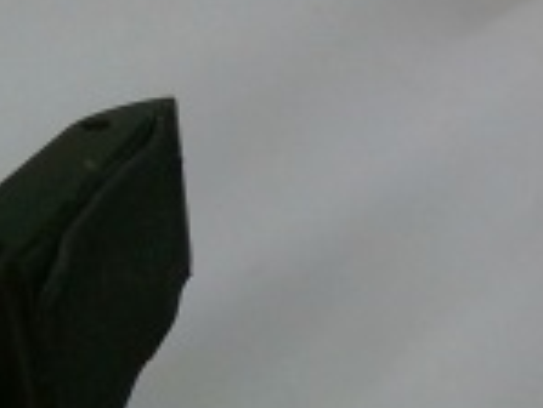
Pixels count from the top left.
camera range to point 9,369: 7.5 cm
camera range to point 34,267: 7.4 cm
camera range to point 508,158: 24.8 cm
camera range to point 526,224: 24.0 cm
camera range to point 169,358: 22.1 cm
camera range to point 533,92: 25.7 cm
